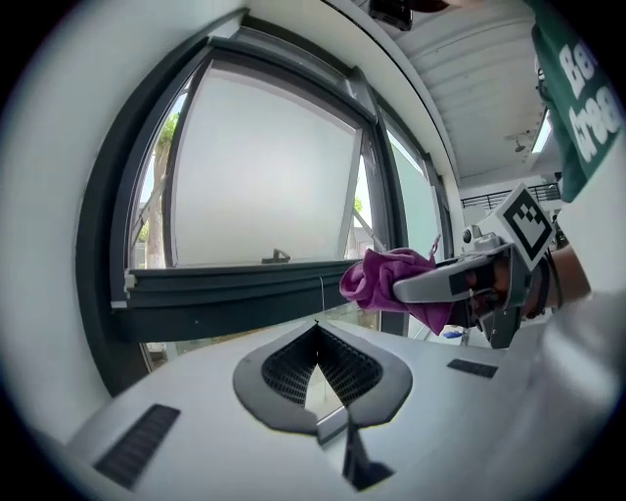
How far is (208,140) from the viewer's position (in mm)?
364

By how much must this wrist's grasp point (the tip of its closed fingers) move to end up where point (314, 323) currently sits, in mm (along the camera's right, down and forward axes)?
(-8, 0, -10)

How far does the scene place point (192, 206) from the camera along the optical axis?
39.4 cm

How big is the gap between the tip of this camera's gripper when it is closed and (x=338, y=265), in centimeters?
29.0

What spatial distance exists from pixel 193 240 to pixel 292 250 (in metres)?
0.382

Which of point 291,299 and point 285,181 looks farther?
point 285,181

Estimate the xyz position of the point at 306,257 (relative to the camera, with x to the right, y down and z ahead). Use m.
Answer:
(-0.035, 0.037, 0.669)

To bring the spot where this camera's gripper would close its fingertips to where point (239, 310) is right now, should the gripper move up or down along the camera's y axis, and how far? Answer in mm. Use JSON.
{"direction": "down", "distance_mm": 61}

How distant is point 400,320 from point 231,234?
2.588 feet

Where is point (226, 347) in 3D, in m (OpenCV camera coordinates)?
(-0.048, 0.053, 0.065)

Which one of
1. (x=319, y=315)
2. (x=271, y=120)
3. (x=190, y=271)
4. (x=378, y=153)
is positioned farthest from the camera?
(x=378, y=153)

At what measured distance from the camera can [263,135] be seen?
459 mm

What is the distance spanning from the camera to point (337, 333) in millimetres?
86

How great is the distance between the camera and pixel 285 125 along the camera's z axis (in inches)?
19.35

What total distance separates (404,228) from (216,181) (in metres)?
0.766

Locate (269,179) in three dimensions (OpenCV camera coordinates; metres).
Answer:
(-0.168, -0.264, 0.513)

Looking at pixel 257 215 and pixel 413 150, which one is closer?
pixel 257 215

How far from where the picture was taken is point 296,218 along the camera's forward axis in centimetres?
60.7

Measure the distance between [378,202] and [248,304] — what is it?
0.653 metres

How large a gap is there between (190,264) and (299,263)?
0.415 m

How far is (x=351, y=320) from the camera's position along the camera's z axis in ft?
1.927

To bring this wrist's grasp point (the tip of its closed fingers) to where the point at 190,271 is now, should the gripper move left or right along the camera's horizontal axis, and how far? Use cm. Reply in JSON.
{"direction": "left", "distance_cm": 21.6}

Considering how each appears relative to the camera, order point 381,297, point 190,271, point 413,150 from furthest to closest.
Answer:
point 413,150 > point 190,271 > point 381,297

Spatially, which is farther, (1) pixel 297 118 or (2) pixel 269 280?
(1) pixel 297 118

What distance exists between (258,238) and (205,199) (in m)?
0.232

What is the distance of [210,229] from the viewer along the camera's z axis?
0.446 m

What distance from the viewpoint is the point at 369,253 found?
0.161 m
